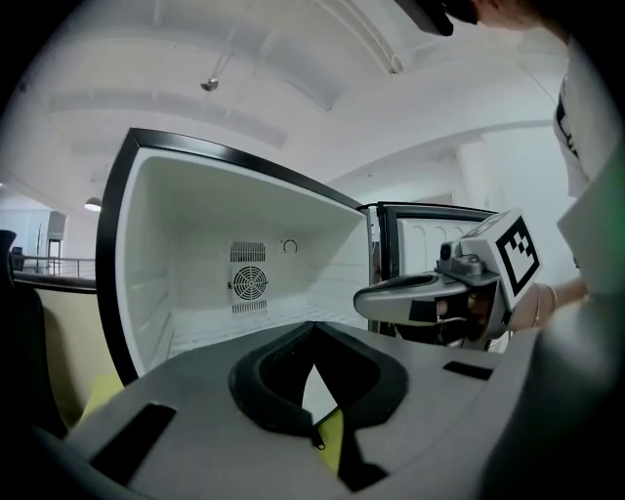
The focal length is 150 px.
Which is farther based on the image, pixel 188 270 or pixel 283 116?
pixel 283 116

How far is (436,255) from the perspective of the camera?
28.0 cm

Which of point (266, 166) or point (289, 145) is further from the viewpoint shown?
point (289, 145)

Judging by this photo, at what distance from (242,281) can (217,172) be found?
10.42 inches

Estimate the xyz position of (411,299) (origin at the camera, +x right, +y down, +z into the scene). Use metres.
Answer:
(0.084, 0.043, 0.108)

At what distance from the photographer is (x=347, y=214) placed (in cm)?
29.7

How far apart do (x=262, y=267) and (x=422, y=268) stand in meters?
0.387

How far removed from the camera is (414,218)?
286 mm

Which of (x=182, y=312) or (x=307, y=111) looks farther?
(x=307, y=111)

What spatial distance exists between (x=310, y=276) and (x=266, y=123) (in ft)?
10.721

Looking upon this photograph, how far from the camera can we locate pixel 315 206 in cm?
25.4

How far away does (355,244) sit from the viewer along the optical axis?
0.334m

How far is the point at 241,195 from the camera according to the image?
7.54 inches

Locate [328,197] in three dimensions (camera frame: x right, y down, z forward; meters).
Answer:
(0.027, -0.087, 0.240)

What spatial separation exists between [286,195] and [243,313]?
29.7 cm

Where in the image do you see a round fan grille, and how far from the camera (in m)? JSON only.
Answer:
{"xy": [251, 284], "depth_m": 0.345}

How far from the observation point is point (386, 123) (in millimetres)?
1586

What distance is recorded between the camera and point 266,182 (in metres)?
0.167
